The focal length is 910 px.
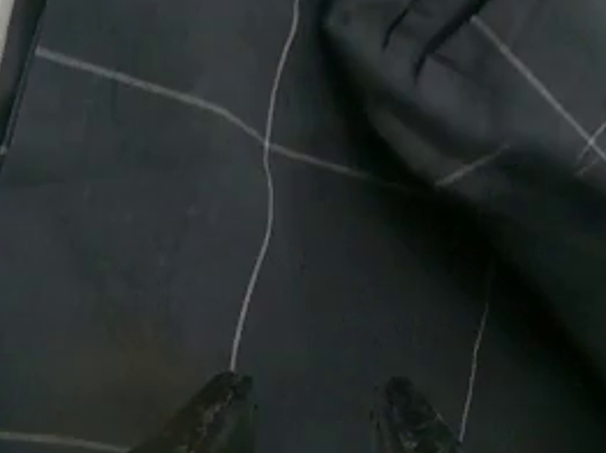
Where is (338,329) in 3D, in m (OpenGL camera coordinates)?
(0.011, -0.030, -0.264)

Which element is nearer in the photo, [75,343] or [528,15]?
[75,343]

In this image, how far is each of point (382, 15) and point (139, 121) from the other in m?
0.079

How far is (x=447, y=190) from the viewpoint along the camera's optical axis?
0.896ft

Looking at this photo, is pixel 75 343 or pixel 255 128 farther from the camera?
pixel 255 128

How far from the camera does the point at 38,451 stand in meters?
0.210

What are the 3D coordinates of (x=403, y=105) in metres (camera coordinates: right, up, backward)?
(0.029, 0.034, -0.260)

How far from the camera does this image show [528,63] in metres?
0.284

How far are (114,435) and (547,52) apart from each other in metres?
0.175

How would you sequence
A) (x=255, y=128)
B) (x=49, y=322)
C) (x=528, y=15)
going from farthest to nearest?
(x=528, y=15)
(x=255, y=128)
(x=49, y=322)

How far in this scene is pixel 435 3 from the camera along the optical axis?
0.849 ft

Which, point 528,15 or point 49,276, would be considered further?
point 528,15

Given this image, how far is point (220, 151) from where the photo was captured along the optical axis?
0.239 m

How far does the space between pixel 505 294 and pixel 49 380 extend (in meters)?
0.158

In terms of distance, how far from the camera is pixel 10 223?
207 millimetres

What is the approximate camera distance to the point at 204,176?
0.775ft

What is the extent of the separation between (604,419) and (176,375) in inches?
6.91

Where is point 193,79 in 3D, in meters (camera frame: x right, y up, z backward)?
(-0.028, 0.037, -0.234)

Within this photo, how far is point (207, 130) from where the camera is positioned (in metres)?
0.237

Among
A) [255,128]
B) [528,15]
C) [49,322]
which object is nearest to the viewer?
[49,322]

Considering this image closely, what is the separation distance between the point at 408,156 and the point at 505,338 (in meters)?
0.080

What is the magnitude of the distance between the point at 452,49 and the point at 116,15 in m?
0.098

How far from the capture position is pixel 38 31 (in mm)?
210
